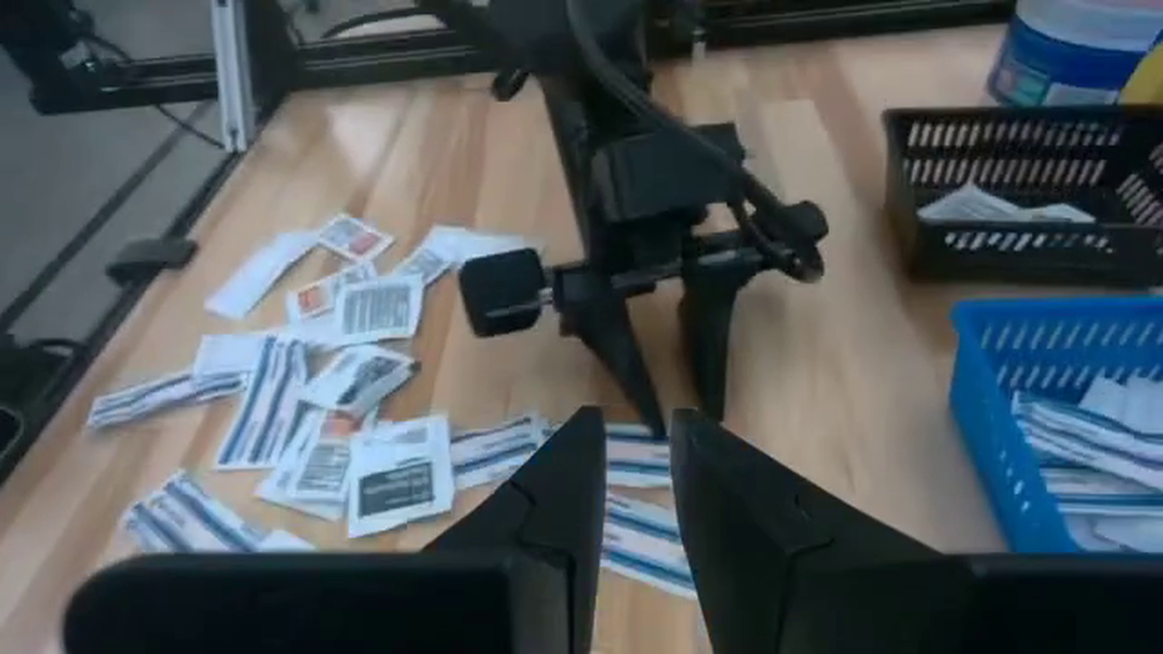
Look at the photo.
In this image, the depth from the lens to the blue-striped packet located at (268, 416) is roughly 0.327 m.
